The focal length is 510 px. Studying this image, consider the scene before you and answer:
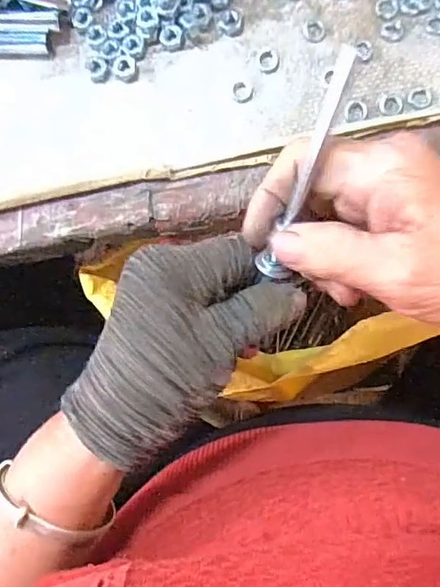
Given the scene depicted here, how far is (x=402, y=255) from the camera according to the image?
19.4cm

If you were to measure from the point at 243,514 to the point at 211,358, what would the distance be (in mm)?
88

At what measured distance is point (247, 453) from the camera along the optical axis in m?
0.290

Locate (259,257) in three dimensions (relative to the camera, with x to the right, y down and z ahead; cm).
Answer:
(1.9, -1.7, 24.3)

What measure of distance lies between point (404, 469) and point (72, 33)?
0.326 meters

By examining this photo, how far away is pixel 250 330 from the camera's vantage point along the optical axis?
23.8 cm

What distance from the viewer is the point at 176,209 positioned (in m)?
0.323

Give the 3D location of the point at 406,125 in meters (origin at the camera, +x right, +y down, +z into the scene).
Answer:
(0.111, -0.099, 0.307)

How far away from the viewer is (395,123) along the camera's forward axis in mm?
307

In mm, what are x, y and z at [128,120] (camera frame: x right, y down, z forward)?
(-57, -108, 328)

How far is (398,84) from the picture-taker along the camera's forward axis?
310mm

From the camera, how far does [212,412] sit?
45.4 centimetres

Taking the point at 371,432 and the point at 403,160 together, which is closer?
the point at 403,160

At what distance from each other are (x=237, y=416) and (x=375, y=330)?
154 mm

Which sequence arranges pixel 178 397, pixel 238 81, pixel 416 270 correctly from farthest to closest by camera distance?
pixel 238 81, pixel 178 397, pixel 416 270

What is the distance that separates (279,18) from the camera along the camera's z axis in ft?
1.058

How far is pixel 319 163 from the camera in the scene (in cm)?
21.3

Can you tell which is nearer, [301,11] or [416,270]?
[416,270]

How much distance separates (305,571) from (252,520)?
0.057m

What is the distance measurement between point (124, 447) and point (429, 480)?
6.06 inches

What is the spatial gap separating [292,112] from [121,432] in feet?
0.699

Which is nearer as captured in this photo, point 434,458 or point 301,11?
point 434,458

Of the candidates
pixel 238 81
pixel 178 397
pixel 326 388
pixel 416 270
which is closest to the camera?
pixel 416 270
